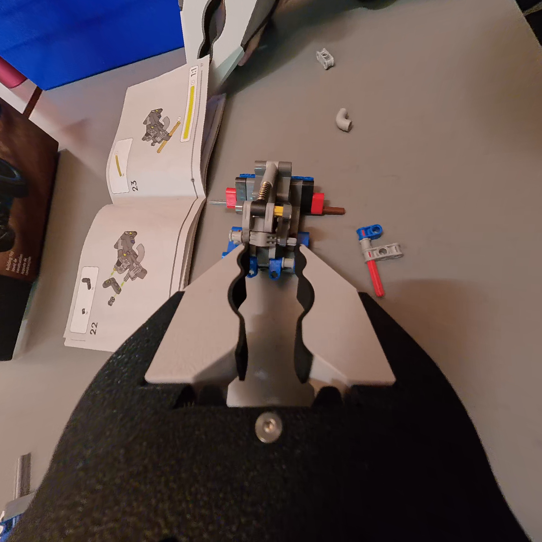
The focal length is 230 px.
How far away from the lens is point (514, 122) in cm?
16.1

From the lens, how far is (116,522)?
38mm

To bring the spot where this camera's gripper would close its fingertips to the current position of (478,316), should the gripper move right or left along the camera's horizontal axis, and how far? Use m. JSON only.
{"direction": "right", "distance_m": 0.118}

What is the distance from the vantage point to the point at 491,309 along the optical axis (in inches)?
5.07

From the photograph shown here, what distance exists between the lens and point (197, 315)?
0.08 metres

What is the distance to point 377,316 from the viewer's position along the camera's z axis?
0.275 feet

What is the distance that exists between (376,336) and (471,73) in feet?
0.80

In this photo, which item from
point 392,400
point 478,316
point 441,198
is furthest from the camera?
point 441,198

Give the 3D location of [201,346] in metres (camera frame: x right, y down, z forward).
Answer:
(-0.022, 0.024, 0.072)

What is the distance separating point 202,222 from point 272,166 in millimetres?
86

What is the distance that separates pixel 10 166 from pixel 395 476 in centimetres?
35.9

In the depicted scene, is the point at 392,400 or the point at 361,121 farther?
the point at 361,121

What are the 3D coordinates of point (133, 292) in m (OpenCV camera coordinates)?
(-0.109, 0.017, 0.180)

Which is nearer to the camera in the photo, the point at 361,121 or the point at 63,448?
the point at 63,448

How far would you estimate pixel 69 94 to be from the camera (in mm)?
326

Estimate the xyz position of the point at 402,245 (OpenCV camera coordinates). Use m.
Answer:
(0.087, -0.017, 0.152)

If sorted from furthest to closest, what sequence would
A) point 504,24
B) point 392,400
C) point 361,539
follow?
point 504,24, point 392,400, point 361,539

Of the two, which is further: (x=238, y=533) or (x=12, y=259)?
(x=12, y=259)

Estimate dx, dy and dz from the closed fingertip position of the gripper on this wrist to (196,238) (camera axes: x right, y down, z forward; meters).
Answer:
(-0.063, -0.013, 0.040)

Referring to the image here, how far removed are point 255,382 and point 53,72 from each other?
19.42 inches

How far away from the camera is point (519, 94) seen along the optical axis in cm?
16.7

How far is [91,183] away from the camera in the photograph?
24.9 cm

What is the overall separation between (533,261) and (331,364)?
0.500 feet

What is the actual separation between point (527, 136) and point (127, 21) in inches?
16.47

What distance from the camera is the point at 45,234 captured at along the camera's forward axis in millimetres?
238

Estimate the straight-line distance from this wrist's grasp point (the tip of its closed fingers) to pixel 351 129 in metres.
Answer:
0.13

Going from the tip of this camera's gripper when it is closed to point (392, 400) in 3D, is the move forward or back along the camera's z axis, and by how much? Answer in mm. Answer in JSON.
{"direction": "back", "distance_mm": 94}
